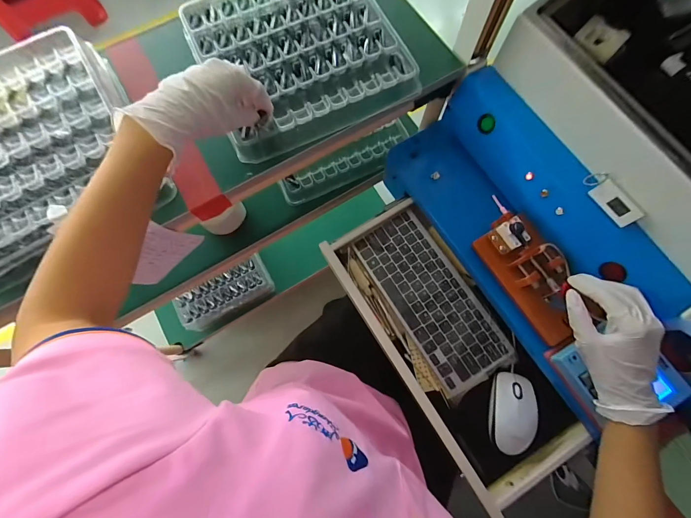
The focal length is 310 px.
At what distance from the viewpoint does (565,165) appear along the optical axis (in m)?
0.386

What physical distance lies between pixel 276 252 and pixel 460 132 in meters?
0.617

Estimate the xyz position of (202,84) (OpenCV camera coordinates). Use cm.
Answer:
(-13.1, -16.0, 28.4)

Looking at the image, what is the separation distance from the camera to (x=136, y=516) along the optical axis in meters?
0.118

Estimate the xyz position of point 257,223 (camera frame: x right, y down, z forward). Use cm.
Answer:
(-16.4, -6.6, 57.6)

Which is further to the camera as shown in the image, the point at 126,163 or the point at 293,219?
the point at 293,219

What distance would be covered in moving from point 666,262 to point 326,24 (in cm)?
50.7

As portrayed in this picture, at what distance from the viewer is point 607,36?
37.4 centimetres

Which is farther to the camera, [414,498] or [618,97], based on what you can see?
[618,97]

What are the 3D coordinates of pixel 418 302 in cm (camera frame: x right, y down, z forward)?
(11.6, 6.9, 49.1)

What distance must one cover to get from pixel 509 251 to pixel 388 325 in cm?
20.7

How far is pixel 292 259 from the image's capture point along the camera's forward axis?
36.51 inches

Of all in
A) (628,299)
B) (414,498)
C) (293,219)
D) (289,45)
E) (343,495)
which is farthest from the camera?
(293,219)

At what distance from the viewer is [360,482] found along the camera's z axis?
21.5 cm

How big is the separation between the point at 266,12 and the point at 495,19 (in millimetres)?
300

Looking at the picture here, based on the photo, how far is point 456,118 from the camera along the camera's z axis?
1.516 feet

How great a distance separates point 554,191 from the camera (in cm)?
39.3

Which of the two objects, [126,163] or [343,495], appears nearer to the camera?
[343,495]

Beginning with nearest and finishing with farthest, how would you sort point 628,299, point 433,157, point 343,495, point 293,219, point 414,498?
point 343,495
point 414,498
point 628,299
point 433,157
point 293,219

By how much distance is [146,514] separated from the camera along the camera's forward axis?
12.0cm

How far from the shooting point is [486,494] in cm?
39.5

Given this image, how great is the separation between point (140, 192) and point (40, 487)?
9.08 inches

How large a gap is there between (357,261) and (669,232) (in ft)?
1.279
